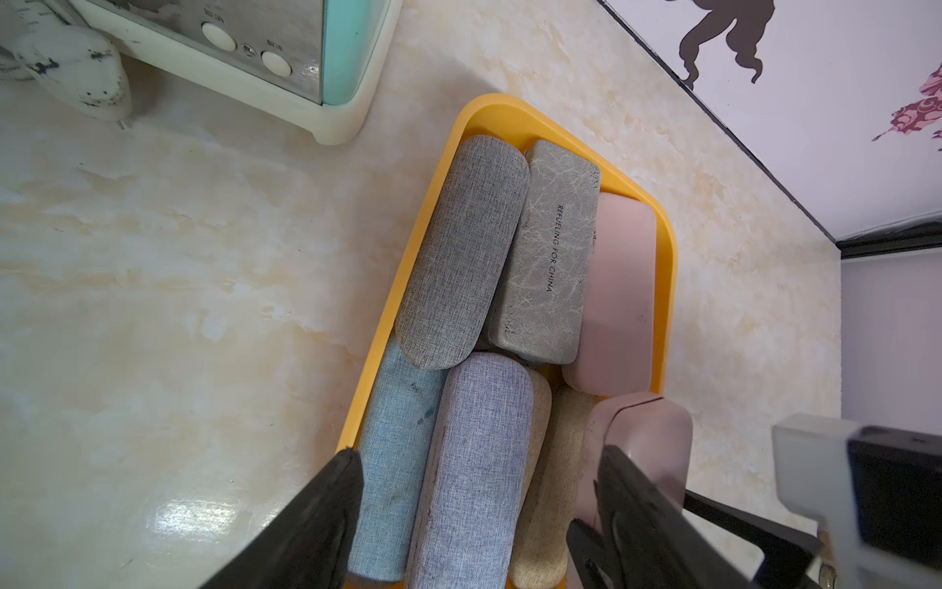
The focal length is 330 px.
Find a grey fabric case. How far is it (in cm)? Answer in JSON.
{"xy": [535, 317], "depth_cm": 23.5}
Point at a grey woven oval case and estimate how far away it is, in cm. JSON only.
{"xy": [466, 244], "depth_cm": 21.5}
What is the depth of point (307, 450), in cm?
22.6
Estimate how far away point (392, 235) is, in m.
0.267
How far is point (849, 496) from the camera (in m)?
0.108
